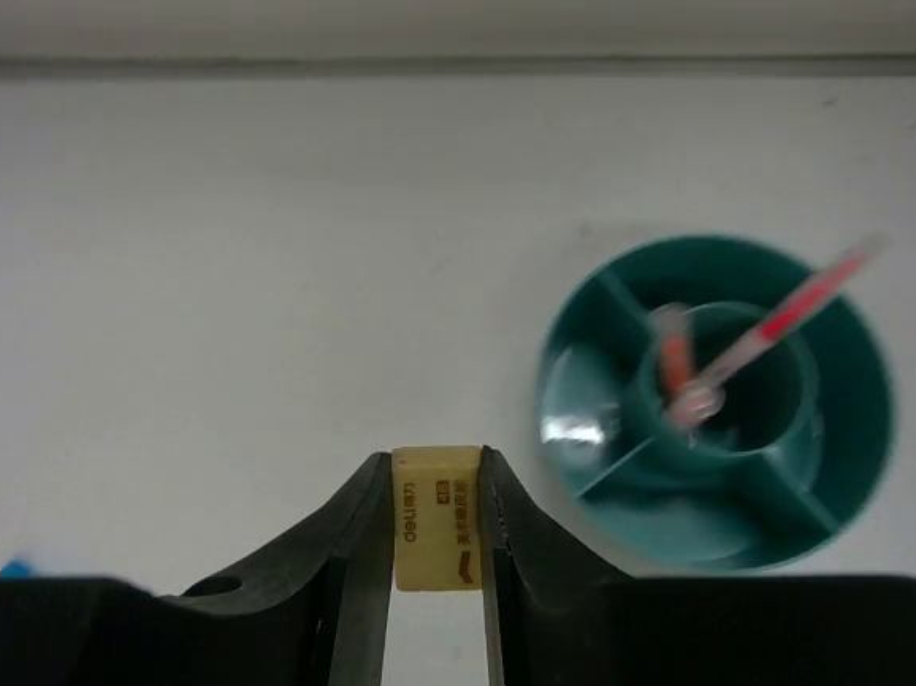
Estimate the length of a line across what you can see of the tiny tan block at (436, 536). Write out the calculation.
Actual span ≈ 3.2 cm
Endpoints: (436, 447), (436, 590)
Apparent span = 590 - 447 = 143 px
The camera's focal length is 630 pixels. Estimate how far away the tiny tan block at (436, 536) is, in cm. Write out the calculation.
Depth = focal length * actual span / apparent span = 630 * 3.2 / 143 = 14.1 cm
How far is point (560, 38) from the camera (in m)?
0.428
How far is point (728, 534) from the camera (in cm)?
28.7
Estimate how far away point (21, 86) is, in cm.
48.6
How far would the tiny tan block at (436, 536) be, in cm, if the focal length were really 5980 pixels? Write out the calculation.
Depth = focal length * actual span / apparent span = 5980 * 3.2 / 143 = 133.8 cm
